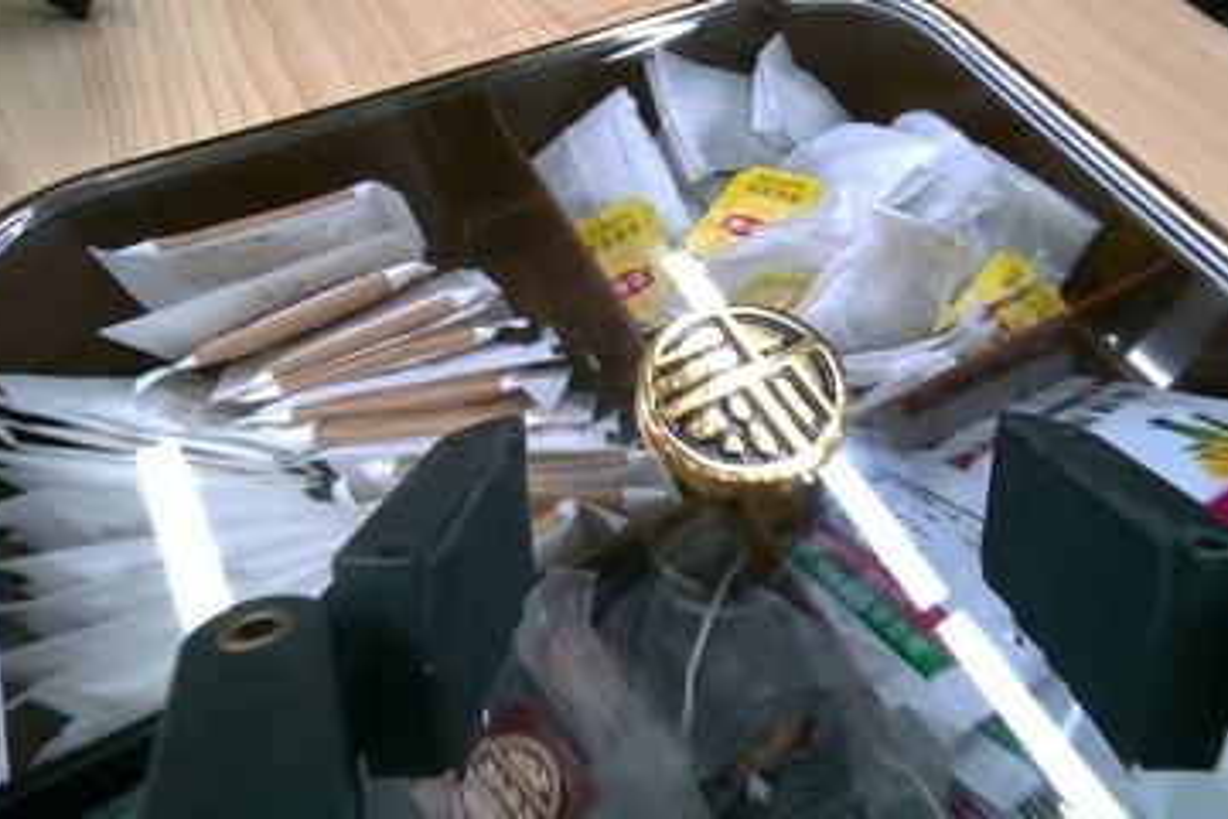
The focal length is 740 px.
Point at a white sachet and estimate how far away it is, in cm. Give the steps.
Position in the image: (172, 267)
Opposite edges: (249, 215), (263, 271)
Span in the image = √((263 - 249)² + (271 - 215)²) = 58 px
Real span ≈ 1.3 cm
Distance from the camera = focal length · real span / span in the image = 740 · 1.3 / 58 = 16.6 cm
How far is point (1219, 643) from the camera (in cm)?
6.7
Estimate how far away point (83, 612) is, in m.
0.12
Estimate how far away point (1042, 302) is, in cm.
19.5
